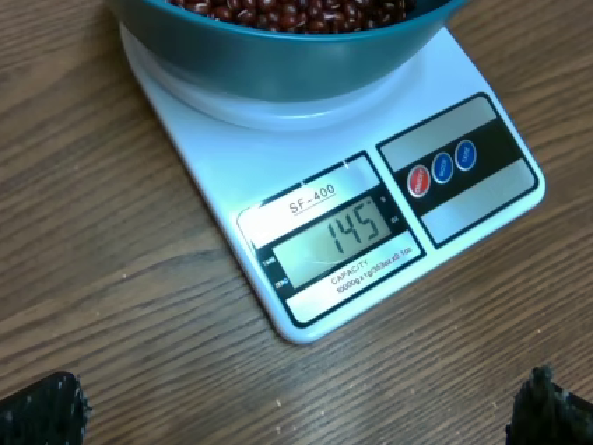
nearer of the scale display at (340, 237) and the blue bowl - The blue bowl.
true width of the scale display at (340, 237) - 0.021 metres.
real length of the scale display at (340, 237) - 0.050 metres.
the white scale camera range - 0.206 metres.
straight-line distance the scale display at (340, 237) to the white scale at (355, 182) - 0.026 metres.
